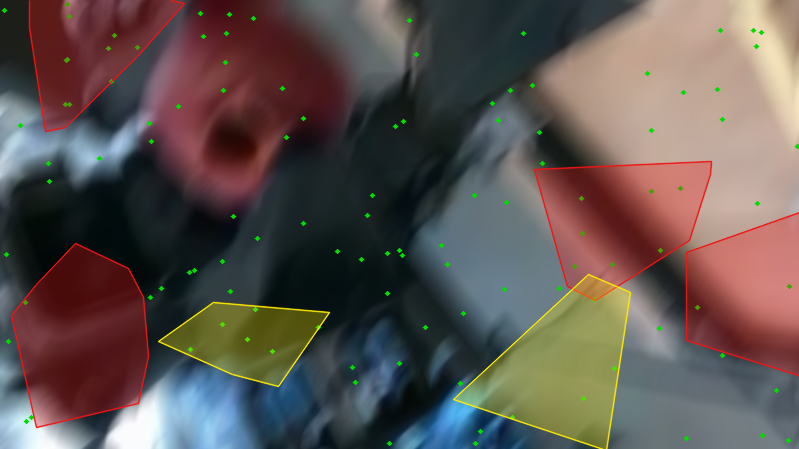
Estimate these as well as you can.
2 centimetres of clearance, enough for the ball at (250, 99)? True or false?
False.
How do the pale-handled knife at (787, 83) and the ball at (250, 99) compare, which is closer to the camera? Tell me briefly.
The ball.
